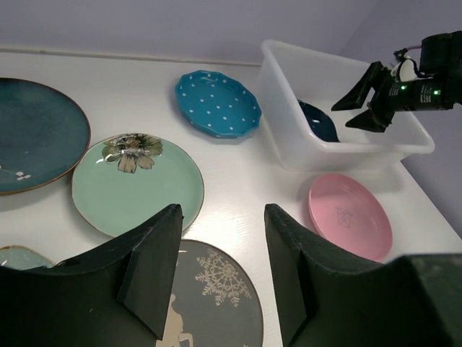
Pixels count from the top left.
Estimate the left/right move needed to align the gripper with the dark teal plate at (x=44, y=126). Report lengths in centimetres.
28.7 centimetres left
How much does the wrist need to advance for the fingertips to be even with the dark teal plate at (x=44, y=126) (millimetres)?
approximately 256 millimetres
